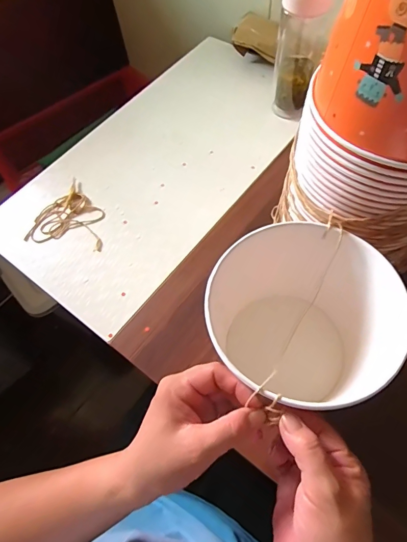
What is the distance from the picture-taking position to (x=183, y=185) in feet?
1.797

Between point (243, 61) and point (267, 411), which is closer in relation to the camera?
point (267, 411)

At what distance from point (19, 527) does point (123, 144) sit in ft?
1.654

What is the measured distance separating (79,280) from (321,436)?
1.117ft

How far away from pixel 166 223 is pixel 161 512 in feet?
1.222

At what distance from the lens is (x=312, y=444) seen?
0.809 ft

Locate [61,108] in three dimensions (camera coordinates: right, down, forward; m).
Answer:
(-0.398, -0.457, 1.025)

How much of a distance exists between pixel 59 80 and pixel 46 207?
2.421ft

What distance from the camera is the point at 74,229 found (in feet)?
1.693

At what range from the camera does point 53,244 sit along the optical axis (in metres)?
0.509

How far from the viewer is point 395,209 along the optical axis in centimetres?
32.8

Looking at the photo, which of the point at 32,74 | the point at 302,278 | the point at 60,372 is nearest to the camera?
the point at 302,278

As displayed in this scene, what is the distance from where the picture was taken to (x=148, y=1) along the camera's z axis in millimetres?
926

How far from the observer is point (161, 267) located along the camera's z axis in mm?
477

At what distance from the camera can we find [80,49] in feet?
3.489

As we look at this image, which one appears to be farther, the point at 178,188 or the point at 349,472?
the point at 178,188

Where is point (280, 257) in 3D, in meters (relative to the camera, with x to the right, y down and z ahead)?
(0.074, -0.013, 0.351)

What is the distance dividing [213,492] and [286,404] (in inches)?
15.83

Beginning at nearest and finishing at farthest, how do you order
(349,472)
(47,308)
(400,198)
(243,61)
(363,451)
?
(349,472) < (400,198) < (363,451) < (243,61) < (47,308)

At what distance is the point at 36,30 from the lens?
0.934 m

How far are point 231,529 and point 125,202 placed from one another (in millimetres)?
457

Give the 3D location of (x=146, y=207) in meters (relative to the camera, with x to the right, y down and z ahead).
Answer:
(-0.083, -0.093, 0.530)
